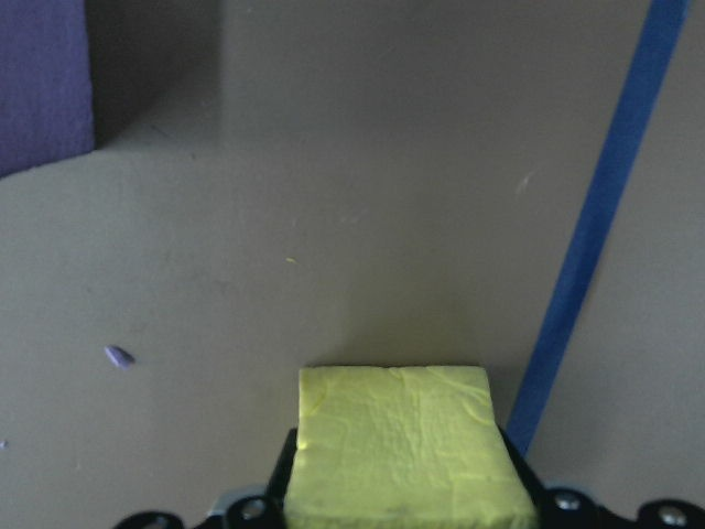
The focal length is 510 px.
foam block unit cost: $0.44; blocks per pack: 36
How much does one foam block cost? $0.44 per block
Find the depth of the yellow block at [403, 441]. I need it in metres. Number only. 0.132
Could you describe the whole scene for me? The view looks down at a plain grey-brown surface, with a yellow block between the dark fingers of a gripper at the bottom. Part of a purple block shows in the top left corner, and a blue strip runs diagonally down the right side. A few tiny bits of debris are scattered on the surface.
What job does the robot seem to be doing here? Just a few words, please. Picking and placing blocks
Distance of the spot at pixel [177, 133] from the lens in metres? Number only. 0.142
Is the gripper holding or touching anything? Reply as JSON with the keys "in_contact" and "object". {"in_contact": true, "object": "yellow block"}
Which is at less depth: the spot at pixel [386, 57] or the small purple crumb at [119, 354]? spot at pixel [386, 57]
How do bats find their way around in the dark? Most bats use echolocation, making high-pitched calls and listening for the echoes.
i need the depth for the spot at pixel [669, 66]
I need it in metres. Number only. 0.137
